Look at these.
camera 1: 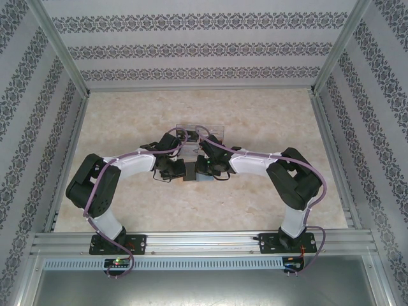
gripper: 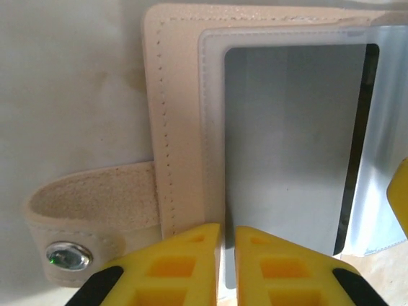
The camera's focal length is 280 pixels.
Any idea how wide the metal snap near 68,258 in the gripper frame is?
1.2 centimeters
